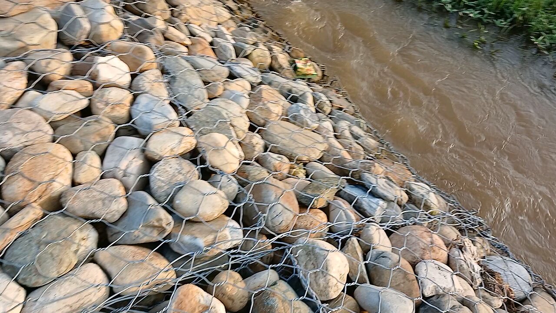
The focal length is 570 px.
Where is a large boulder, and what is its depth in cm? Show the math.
Pixel: (321, 267)
Edge pixels: (301, 238), (339, 293)
Span in pixels = √((339 − 301)² + (293 − 238)²) = 67 px
Physical span ≈ 20.4 cm
Distance from the camera = focal length × physical span / span in pixels = 570 × 20.4 / 67 = 173.6 cm
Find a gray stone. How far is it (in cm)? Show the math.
Pixel: (96, 200)
Edge pixels: (60, 201), (125, 199)
Span in pixels = √((125 − 60)² + (201 − 199)²) = 65 px
Physical span ≈ 18.9 cm
Distance from the camera = focal length × physical span / span in pixels = 570 × 18.9 / 65 = 165.7 cm
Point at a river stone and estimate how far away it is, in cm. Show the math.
Pixel: (135, 269)
Edge pixels: (94, 258), (172, 279)
Span in pixels = √((172 − 94)² + (279 − 258)²) = 81 px
Physical span ≈ 22.6 cm
Distance from the camera = focal length × physical span / span in pixels = 570 × 22.6 / 81 = 159.0 cm
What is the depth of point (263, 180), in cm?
195.5
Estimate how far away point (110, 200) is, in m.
1.654
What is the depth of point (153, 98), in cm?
200.1
